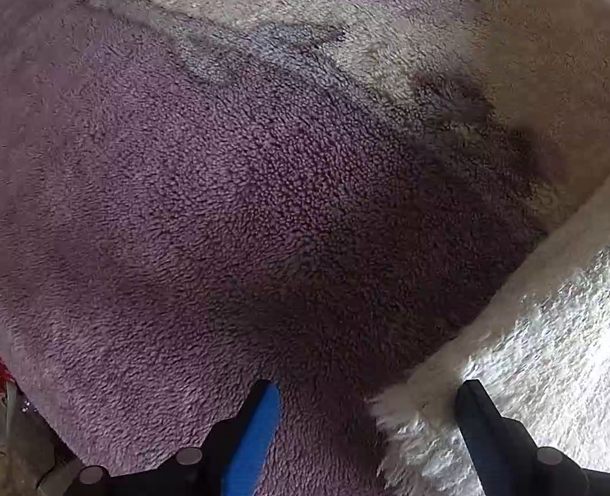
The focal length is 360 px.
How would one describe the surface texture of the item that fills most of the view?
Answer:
It has a soft, nubby pile with small tufts.
What's the distance to the point at (462, 9) from the camera position in millimetres?
Answer:
163 millimeters
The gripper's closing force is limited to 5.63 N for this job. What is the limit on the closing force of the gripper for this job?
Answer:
The closing force of the gripper is limited to 5.63 N.
Camera distance of the fleece blanket at (175, 222) in millimetres?
Answer:
155 millimeters
Find the depth of the point at (347, 359). In millimetres, please.
Answer:
142 millimeters
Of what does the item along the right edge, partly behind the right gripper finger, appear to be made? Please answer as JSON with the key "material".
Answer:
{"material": "fluffy fabric"}
Between the point at (92, 129) and the fleece blanket at (175, 222), what's the distance in millimetres?
Answer:
81 millimeters
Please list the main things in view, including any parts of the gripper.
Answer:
Purple plush fabric, white fluffy fabric, two gripper fingers
